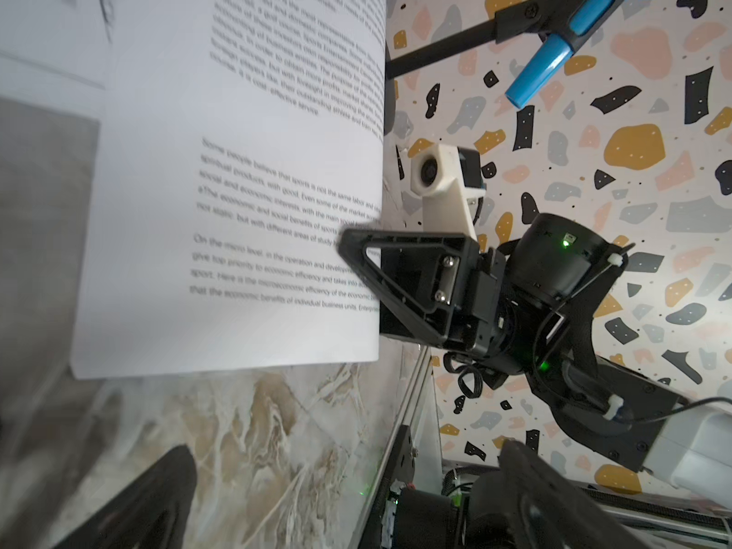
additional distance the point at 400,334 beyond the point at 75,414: 12.9 cm
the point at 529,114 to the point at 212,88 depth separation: 31.3 cm
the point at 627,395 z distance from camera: 21.6 cm
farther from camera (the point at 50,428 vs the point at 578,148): The point at 578,148
